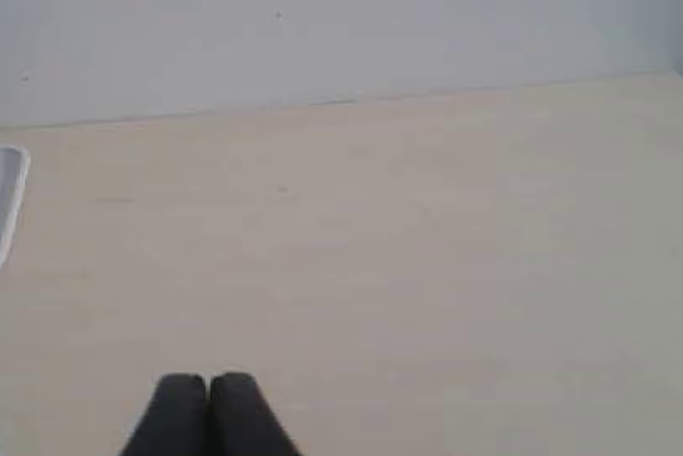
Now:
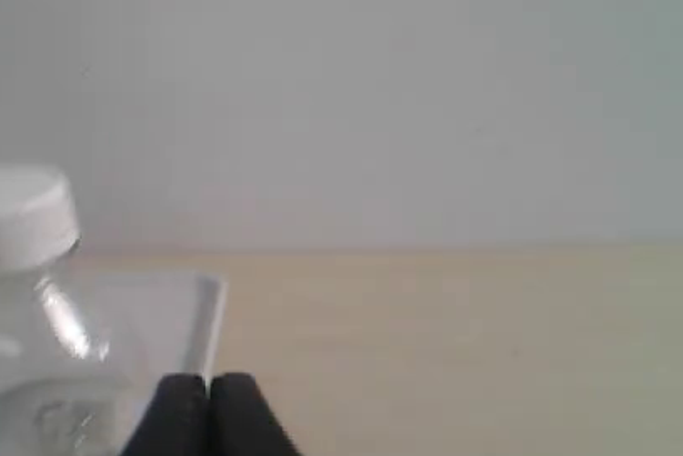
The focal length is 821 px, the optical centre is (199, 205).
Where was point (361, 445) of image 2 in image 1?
[153, 271]
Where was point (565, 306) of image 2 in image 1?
[320, 153]
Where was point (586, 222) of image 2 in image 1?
[340, 87]
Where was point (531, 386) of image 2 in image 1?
[292, 214]
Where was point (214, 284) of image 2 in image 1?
[17, 155]
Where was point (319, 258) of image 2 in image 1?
[114, 131]
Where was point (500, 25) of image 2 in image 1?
out of view
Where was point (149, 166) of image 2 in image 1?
out of view
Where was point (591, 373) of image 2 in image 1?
[338, 199]
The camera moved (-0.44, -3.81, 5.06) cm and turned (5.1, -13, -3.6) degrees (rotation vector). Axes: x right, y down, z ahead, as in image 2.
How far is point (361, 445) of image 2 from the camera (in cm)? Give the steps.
Same point in image 1: (153, 271)
Lens distortion: small
Without the rotation = (153, 271) rotated by (-5.1, 13, 3.6) degrees = (335, 350)
Parallax in y = 350 - 445 = -95 px
Pixels from centre = 350 - 205 = 145 px
Depth = (focal length × move down - pixels from centre × move ahead) / parallax = (821 × (-3.81) - 145 × 5.06) / (-95) = (-3128.01 - 733.7) / (-95) = -3861.71 / (-95) = 40.6 cm
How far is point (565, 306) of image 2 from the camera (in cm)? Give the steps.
Same point in image 1: (320, 153)
Lens distortion: small
Without the rotation = (320, 153) rotated by (-5.1, 13, 3.6) degrees = (521, 240)
Parallax in y = 240 - 306 = -66 px
Pixels from centre = 240 - 205 = 35 px
Depth = (focal length × move down - pixels from centre × move ahead) / parallax = (821 × (-3.81) - 35 × 5.06) / (-66) = (-3128.01 - 177.1) / (-66) = -3305.11 / (-66) = 50.1 cm
